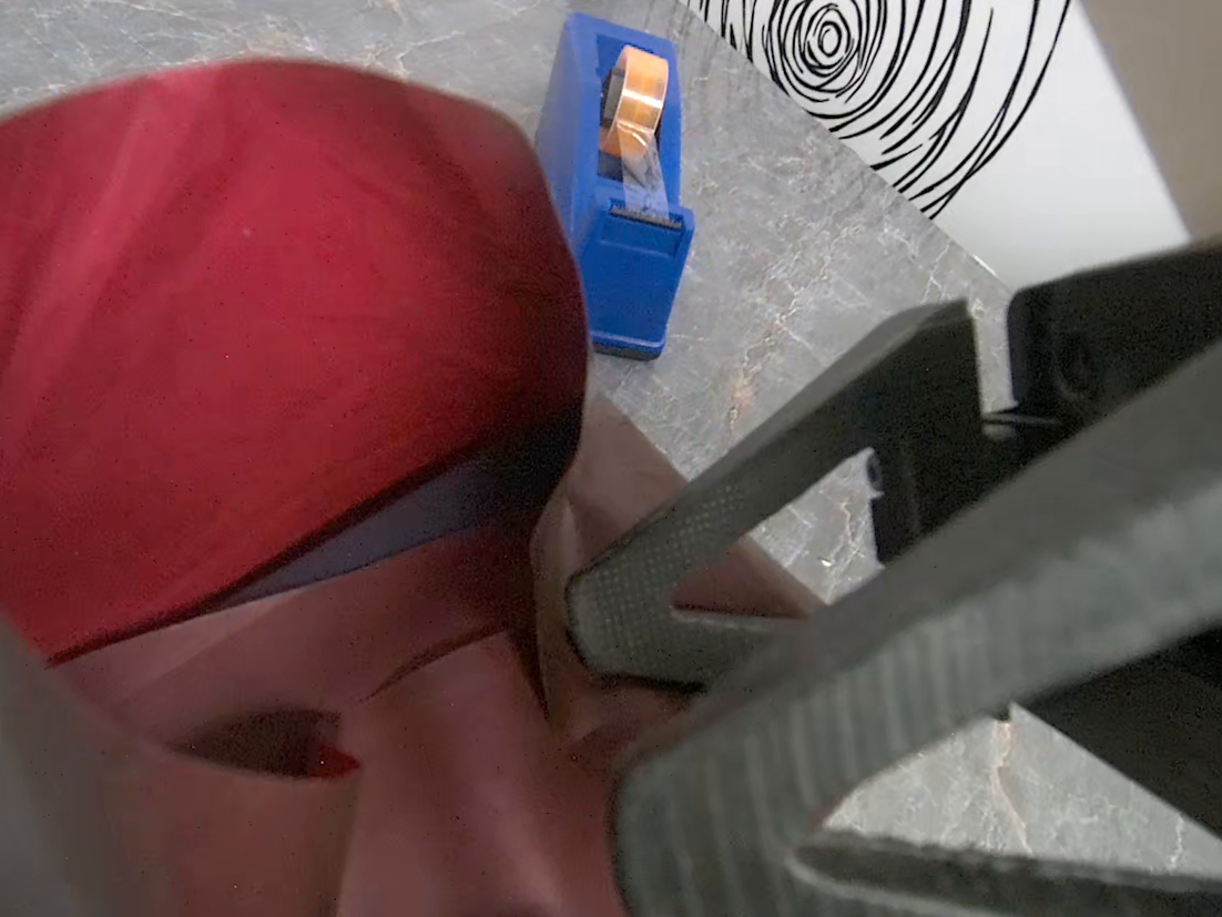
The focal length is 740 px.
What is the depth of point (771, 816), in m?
0.062
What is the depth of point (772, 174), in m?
0.482
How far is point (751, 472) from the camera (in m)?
0.117
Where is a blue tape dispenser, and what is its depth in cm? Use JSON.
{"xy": [613, 104], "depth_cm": 34.3}
